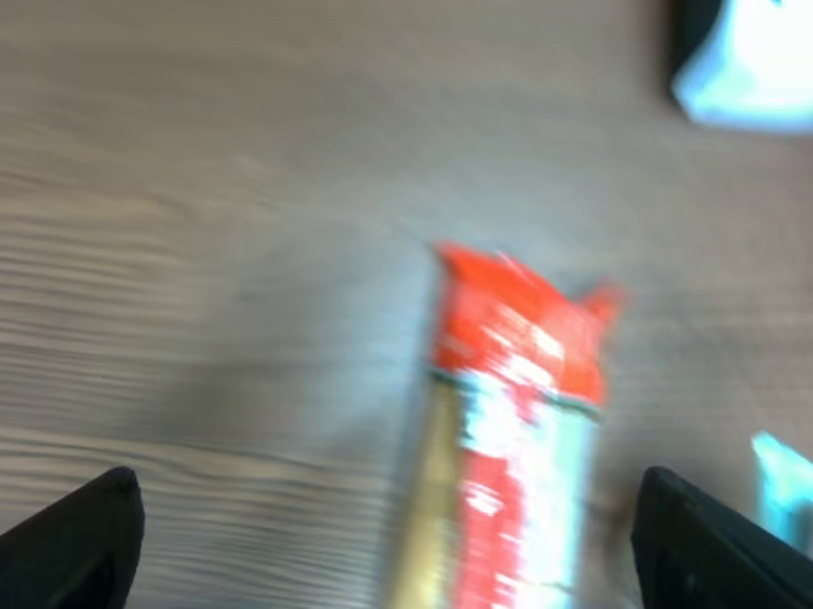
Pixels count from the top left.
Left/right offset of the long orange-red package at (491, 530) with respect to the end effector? right: 4.9 cm
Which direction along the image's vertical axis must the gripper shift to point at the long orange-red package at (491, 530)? down
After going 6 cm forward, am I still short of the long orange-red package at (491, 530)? yes
